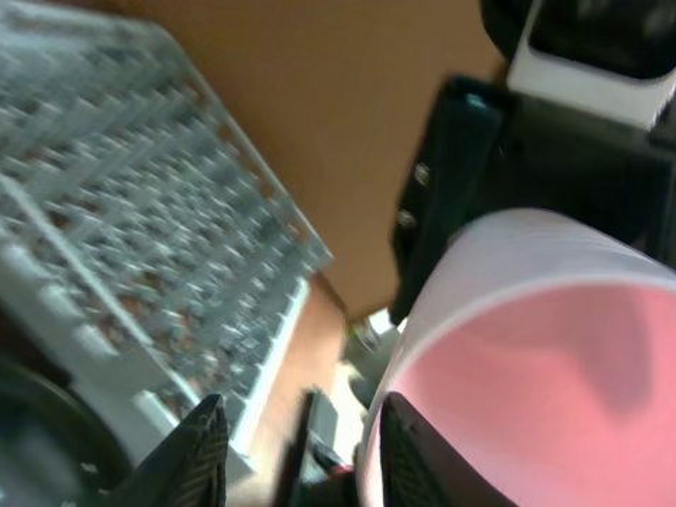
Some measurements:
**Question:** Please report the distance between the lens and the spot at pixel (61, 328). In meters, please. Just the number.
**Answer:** 0.338

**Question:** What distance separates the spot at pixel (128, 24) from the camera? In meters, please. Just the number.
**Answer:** 0.612

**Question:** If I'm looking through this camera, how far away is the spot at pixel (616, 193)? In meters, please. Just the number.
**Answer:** 0.163

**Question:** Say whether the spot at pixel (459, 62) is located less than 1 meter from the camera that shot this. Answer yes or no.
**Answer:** Yes.

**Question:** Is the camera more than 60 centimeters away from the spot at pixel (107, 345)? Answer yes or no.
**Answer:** No.

